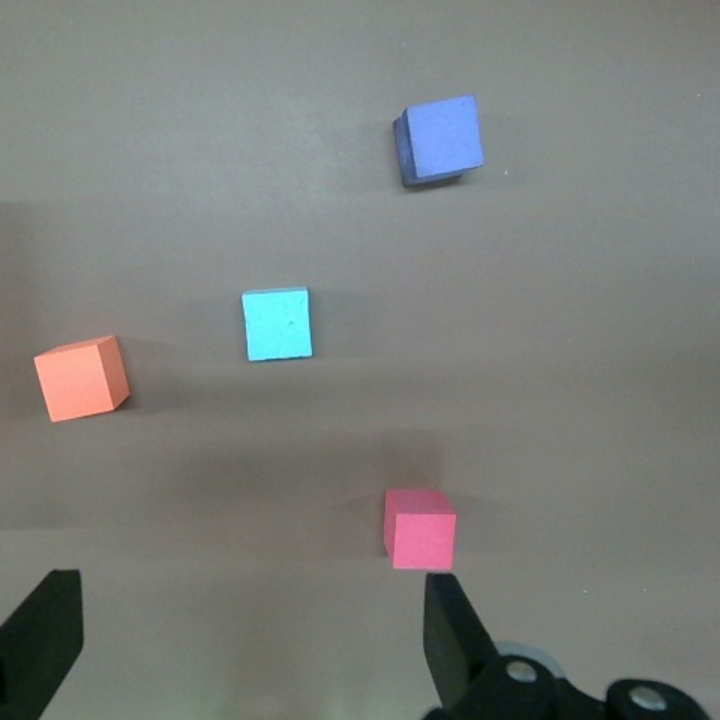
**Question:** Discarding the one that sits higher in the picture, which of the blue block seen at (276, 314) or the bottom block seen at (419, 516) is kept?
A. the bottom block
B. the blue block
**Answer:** A.

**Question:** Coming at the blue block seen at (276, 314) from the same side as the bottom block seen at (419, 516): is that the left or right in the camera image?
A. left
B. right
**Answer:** B.

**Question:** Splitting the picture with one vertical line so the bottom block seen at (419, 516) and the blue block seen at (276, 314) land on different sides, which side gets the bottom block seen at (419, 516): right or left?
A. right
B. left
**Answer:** A.

